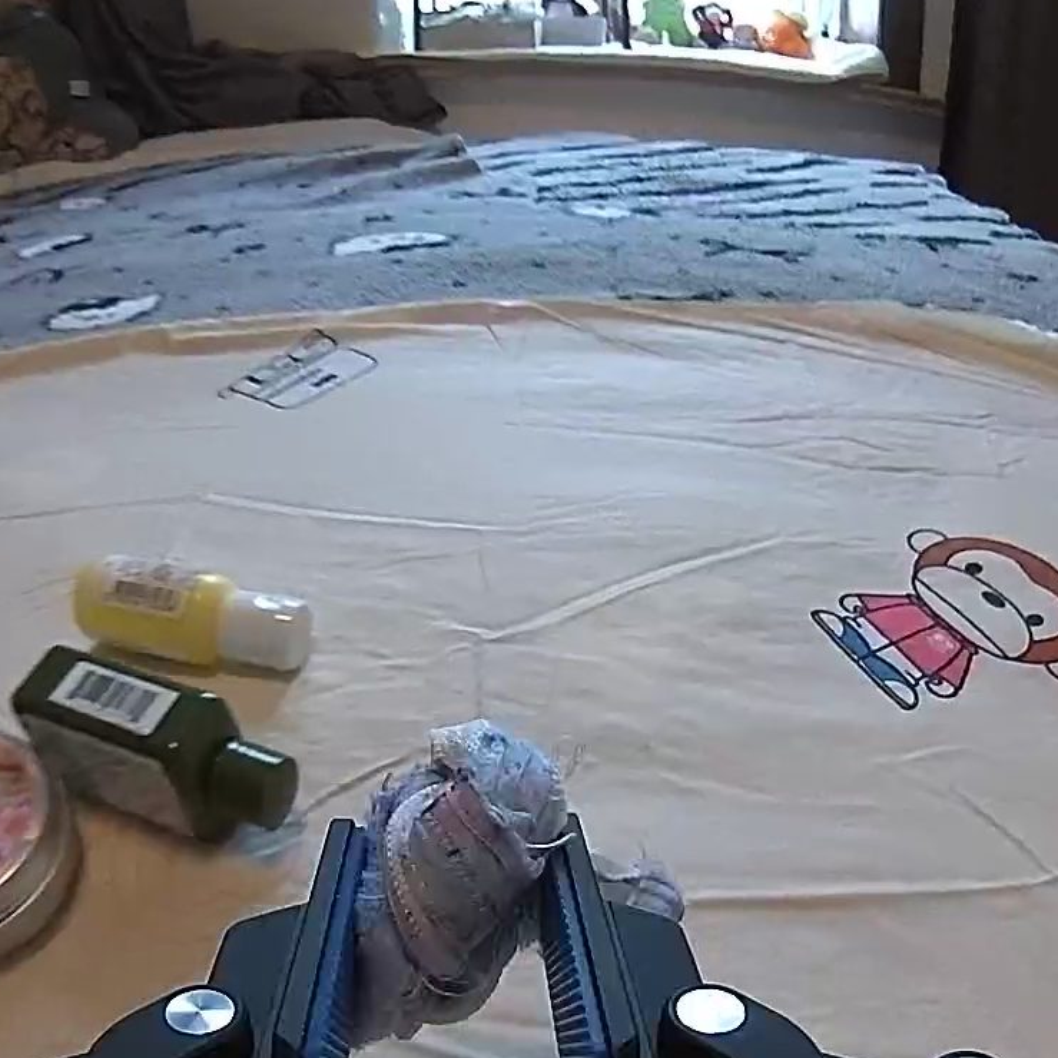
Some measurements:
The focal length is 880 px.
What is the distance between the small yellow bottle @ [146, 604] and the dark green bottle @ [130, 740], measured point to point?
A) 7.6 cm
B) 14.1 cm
A)

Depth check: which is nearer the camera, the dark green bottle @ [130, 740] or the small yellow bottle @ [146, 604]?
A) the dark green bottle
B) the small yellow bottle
A)

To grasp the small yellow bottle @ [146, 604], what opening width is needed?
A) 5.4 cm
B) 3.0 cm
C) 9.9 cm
B)

